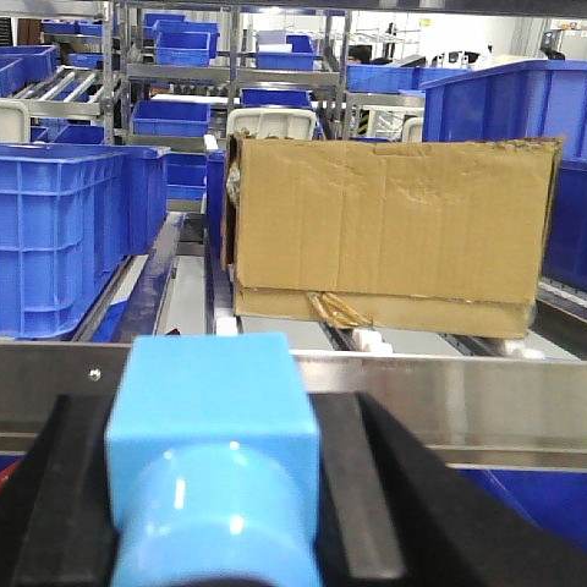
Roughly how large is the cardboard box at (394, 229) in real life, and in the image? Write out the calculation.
Real size ≈ 33.9 cm
Edges: (223, 217), (547, 240)
Size in the image = √((547 − 223)² + (240 − 217)²) = 325 px
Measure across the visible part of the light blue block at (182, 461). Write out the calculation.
Real size ≈ 3.0 cm
Edges: (107, 463), (320, 459)
Size in the image = √((320 − 107)² + (463 − 459)²) = 213 px
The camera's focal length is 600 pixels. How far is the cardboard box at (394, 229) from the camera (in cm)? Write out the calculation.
Distance from the camera = focal length × real size ÷ size in the image = 600 × 33.9 ÷ 325 = 62.6 cm
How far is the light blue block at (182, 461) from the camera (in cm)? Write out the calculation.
Distance from the camera = focal length × real size ÷ size in the image = 600 × 3.0 ÷ 213 = 8.5 cm
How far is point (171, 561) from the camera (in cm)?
7.2
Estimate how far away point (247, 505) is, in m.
0.077
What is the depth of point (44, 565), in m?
0.070
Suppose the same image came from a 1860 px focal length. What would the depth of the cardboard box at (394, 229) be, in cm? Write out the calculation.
Distance from the camera = focal length × real size ÷ size in the image = 1860 × 33.9 ÷ 325 = 194.0 cm
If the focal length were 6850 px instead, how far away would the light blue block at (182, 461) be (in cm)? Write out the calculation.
Distance from the camera = focal length × real size ÷ size in the image = 6850 × 3.0 ÷ 213 = 96.5 cm
